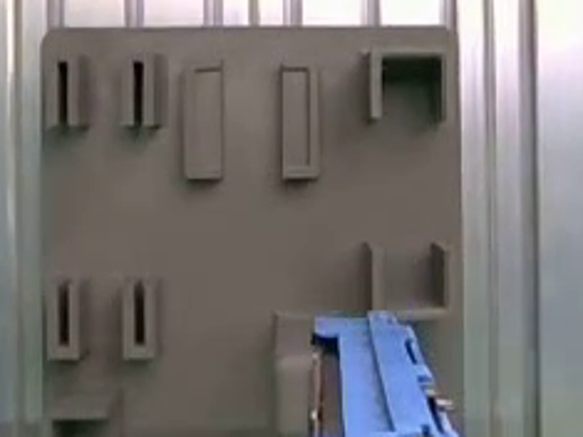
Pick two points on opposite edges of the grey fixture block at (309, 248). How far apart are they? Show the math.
Real size ≈ 20.1 cm
Edges: (45, 252), (456, 246)
Size in pixels = sqrt((456 - 45)^2 + (252 - 246)^2) = 411 px
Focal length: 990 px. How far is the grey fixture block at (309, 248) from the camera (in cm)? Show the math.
Depth = focal length * real size / size in pixels = 990 * 20.1 / 411 = 48.4 cm
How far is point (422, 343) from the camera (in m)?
0.483
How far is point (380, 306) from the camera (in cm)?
45.3
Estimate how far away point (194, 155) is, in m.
0.475
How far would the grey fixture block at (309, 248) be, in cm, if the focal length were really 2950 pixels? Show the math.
Depth = focal length * real size / size in pixels = 2950 * 20.1 / 411 = 144.3 cm
